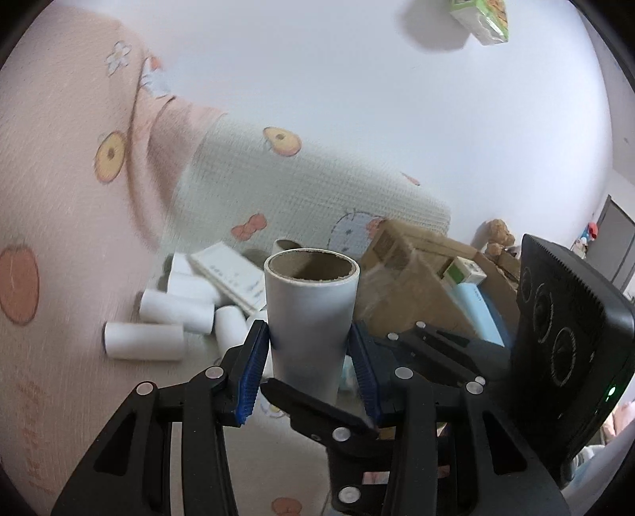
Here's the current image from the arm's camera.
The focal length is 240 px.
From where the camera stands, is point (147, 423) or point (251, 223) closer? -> point (147, 423)
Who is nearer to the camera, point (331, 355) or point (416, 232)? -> point (331, 355)
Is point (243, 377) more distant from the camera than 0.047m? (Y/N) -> Y
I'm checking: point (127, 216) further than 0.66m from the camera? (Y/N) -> N
